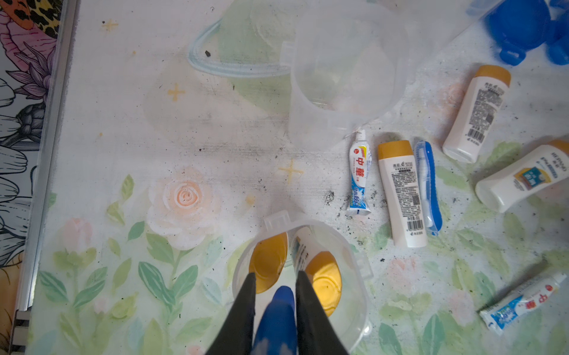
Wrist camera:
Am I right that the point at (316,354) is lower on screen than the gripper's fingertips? yes
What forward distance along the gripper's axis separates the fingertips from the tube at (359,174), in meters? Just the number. 0.152
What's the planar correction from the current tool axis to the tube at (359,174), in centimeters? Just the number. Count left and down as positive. (-9.8, 2.4)
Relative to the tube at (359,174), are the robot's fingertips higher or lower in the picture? lower
